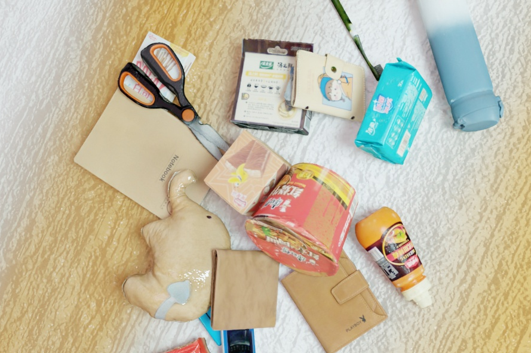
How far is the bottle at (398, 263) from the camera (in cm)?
75.5
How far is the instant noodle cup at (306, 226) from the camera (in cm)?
74.5
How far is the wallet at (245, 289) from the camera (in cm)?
79.1
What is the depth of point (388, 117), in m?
0.73
